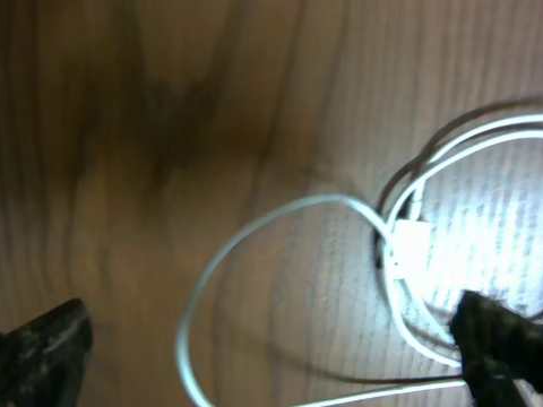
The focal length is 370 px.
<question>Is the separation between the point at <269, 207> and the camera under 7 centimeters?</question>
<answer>no</answer>
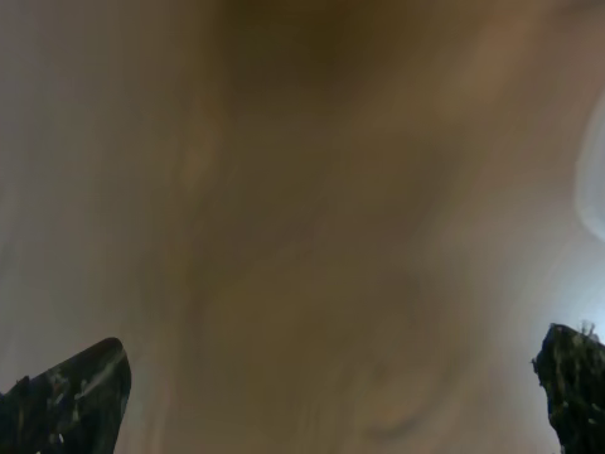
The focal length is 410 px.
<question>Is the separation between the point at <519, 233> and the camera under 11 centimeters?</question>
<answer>no</answer>
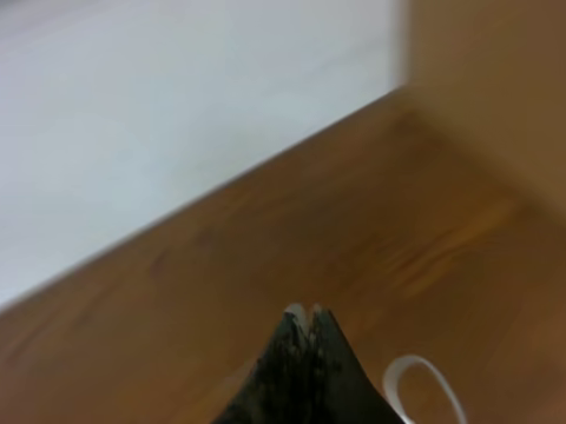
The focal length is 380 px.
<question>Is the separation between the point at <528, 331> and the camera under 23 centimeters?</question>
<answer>no</answer>
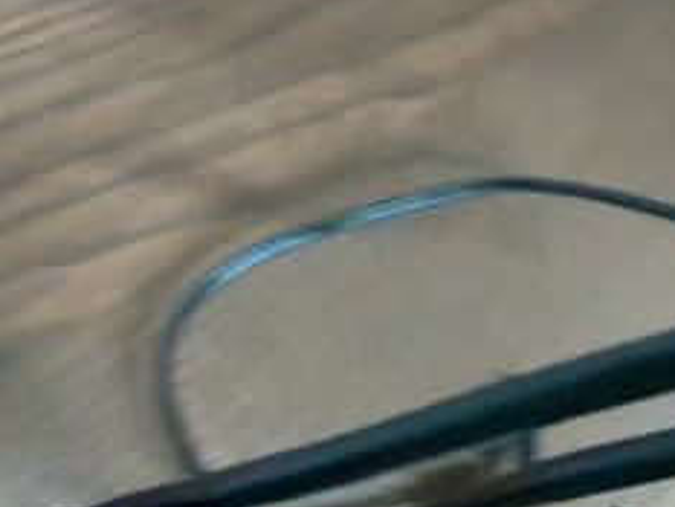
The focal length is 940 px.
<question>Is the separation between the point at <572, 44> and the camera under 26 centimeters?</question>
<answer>no</answer>
